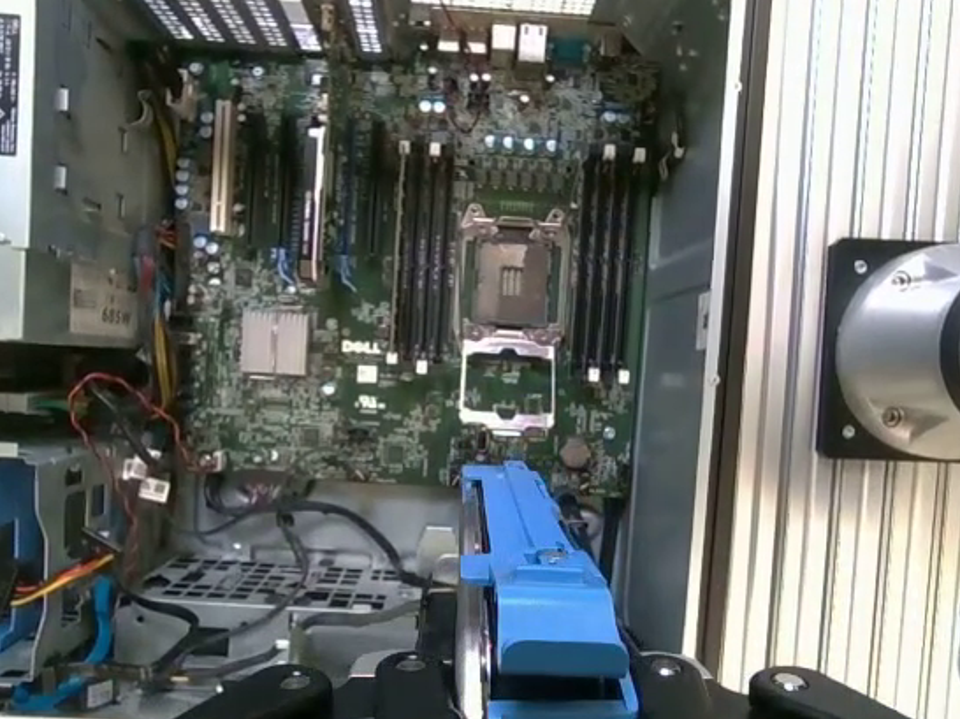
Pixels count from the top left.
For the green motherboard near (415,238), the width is 0.32 m.
